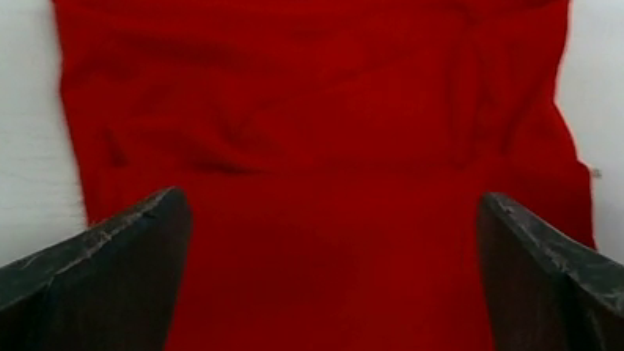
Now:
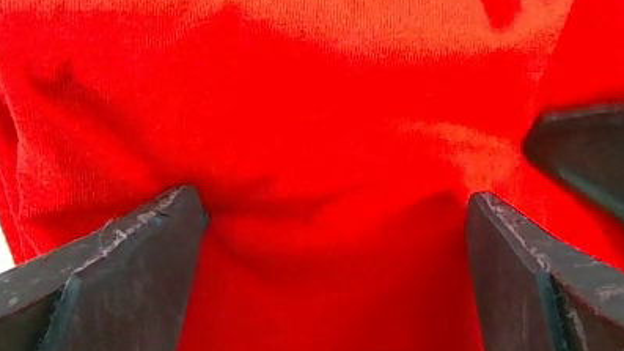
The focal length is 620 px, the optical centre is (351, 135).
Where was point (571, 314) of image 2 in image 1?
on the gripper
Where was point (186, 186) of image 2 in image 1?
moved
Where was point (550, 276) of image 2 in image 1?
on the gripper
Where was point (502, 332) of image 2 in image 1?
on the gripper
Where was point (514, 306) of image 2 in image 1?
on the gripper
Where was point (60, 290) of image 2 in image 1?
on the gripper
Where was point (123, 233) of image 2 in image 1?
on the gripper
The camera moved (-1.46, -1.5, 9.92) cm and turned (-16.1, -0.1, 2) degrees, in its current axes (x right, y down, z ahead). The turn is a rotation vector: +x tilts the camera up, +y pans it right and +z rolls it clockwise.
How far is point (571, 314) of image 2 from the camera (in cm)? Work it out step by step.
Same point in image 1: it moves with the camera, so can't triangulate
Depth by eye ≈ 7.9 cm
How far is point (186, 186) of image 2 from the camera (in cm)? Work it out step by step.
Same point in image 1: it moved, so can't triangulate
Depth by eye ≈ 13.6 cm
